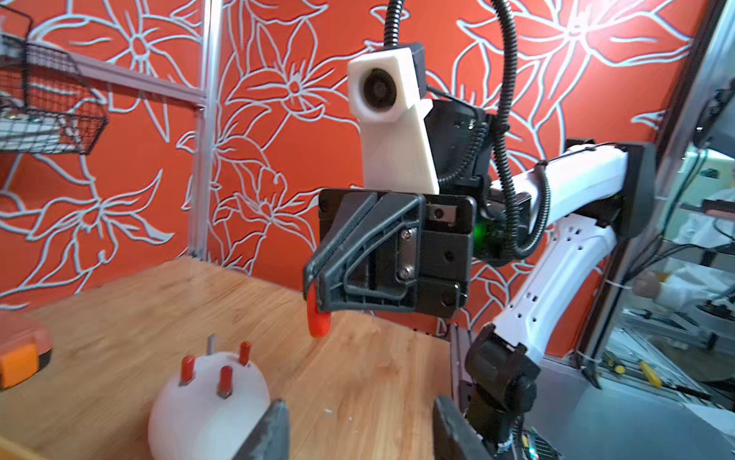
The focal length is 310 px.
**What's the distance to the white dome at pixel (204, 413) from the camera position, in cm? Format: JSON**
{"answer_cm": 29.1}

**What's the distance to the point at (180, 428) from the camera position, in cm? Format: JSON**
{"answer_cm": 28.6}

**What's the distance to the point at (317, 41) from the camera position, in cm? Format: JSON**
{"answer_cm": 75.0}

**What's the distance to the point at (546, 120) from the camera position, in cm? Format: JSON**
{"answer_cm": 66.6}

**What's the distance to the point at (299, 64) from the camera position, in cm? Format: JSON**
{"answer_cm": 77.1}

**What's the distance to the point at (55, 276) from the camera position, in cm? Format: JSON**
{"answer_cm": 57.8}

